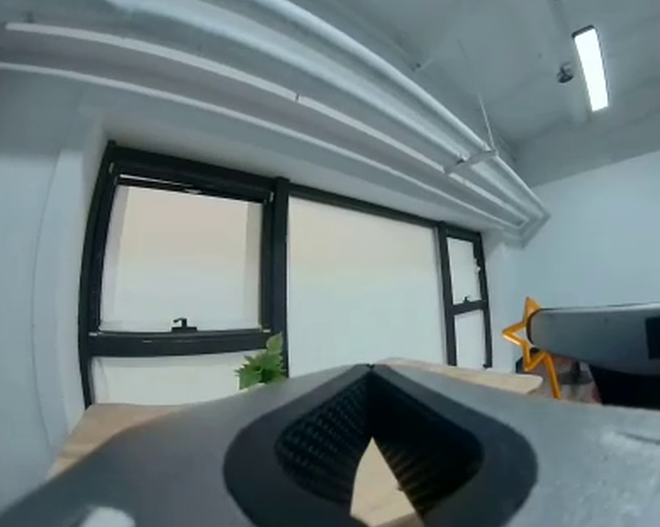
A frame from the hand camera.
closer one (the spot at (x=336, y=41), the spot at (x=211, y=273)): The spot at (x=336, y=41)
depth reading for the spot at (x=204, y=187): 1.2 metres
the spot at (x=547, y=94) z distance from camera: 1.9 metres
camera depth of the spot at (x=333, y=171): 1.3 metres
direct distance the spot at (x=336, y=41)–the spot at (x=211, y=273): 1.1 metres
